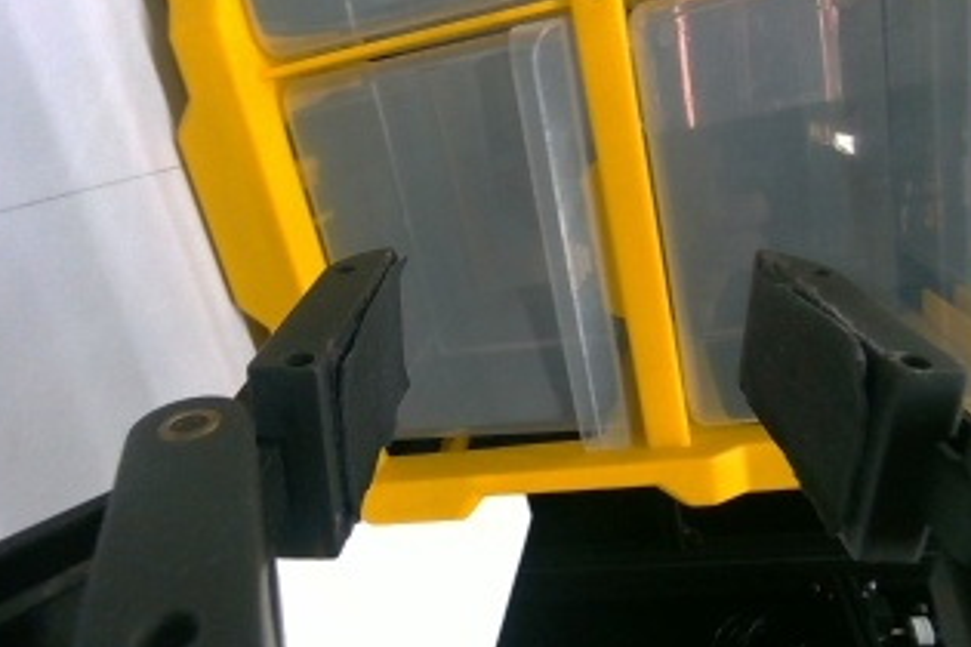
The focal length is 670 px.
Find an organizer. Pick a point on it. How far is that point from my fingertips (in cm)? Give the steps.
Where the fingertips would meet: pixel (572, 322), depth ≈ 11.2 cm
Organizer: pixel (442, 137), depth ≈ 17.6 cm
Ahead = object depth − fingertip depth = 17.6 − 11.2 = 6.4 cm
Right of the fingertips ≈ -2.9 cm
Down from the fingertips ≈ -4.5 cm
Distance = √(ahead² + right² + down²) = √(6.4² + (-2.9)² + (-4.5)²) = 8.3 cm
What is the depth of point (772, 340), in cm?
10.9
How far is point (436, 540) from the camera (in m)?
0.30
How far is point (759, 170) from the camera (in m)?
0.16
